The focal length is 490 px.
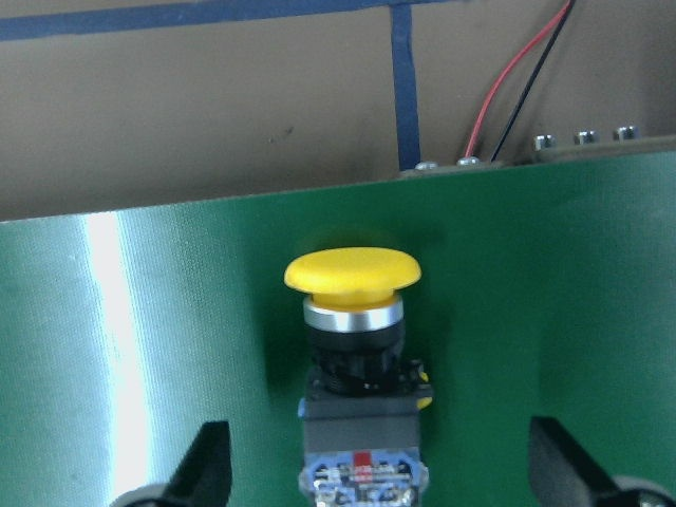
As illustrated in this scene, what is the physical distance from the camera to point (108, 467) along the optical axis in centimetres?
17.0

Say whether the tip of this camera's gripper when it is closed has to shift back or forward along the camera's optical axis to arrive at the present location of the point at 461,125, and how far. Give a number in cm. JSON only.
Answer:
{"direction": "forward", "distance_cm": 7.1}

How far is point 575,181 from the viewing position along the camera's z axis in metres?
0.16

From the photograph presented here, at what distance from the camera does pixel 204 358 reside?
0.17m

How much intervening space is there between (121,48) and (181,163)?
59 mm

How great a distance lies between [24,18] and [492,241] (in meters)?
0.23

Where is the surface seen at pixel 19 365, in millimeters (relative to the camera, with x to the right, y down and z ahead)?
(-110, 38, 167)

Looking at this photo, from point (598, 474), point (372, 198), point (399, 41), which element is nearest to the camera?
point (598, 474)

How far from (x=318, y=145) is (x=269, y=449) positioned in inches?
5.30

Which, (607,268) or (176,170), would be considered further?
(176,170)

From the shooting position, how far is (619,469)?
0.17 m

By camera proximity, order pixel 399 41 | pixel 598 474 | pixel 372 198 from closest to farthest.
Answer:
1. pixel 598 474
2. pixel 372 198
3. pixel 399 41

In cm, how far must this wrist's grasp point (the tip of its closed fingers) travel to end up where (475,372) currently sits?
4.0

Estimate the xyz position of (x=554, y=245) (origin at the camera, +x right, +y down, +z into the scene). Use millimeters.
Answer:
(72, -3, 166)

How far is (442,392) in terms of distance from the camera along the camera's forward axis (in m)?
0.17

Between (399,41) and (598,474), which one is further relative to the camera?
(399,41)

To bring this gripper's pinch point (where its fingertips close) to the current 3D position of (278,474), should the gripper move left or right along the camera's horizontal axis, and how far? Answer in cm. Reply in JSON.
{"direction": "left", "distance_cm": 3.3}

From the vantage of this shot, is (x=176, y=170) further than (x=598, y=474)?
Yes

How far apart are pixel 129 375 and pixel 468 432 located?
0.12 metres

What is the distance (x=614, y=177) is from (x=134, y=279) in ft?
0.54

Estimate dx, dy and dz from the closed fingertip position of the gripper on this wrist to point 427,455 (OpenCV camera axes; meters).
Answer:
(0.018, 0.013, 0.011)

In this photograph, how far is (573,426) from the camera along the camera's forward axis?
170 millimetres

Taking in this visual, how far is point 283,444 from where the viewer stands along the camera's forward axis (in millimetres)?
170

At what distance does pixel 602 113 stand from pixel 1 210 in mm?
289

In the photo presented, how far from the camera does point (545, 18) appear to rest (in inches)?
8.96

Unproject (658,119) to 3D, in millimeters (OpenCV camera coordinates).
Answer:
(150, -63, 231)

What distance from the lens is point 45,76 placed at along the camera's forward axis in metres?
0.23
